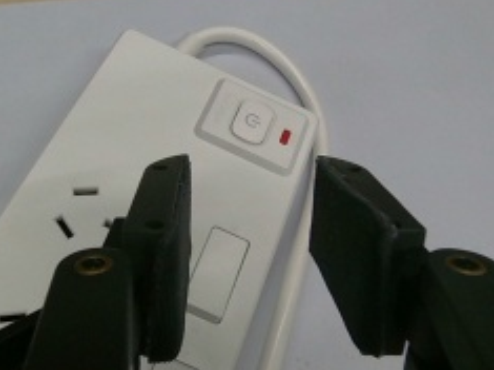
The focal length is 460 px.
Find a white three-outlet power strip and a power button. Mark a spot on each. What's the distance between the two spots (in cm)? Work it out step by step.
White three-outlet power strip: at (162, 108), depth ≈ 16.8 cm
Power button: at (253, 120), depth ≈ 17.1 cm
Difference in the image plane ≈ 3.4 cm
Depth difference = 17.1 − 16.8 = 0.3 cm
Straight-line distance = √(difference in the image plane² + depth difference²) = √(3.4² + 0.3²) = 3.4 cm
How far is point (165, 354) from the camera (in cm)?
8.4
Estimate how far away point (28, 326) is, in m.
0.071
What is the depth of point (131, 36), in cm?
17.7
